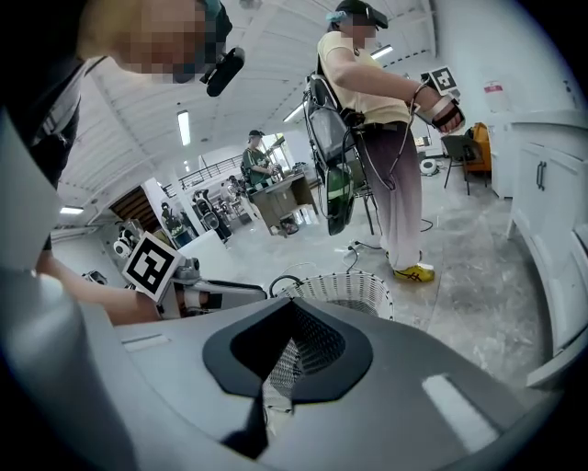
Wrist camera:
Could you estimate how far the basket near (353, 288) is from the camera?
41.8 centimetres.
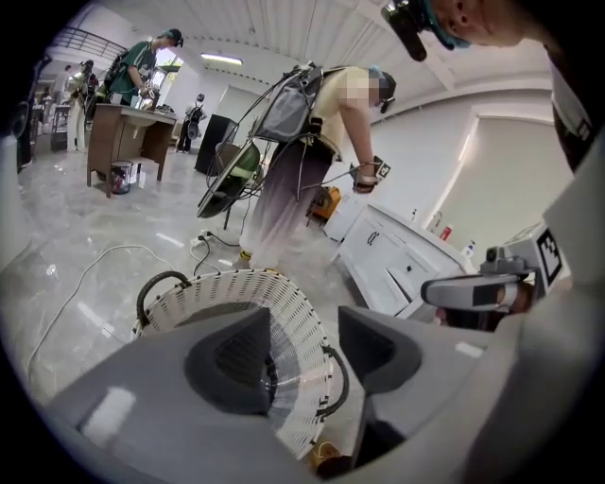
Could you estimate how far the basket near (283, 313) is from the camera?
40.8 centimetres.
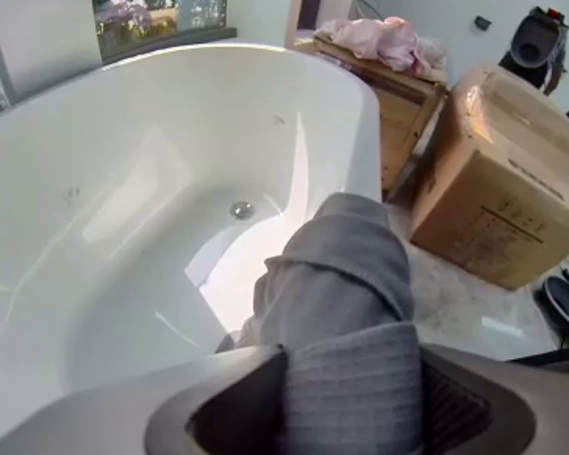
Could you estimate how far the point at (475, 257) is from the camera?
66.6 centimetres.
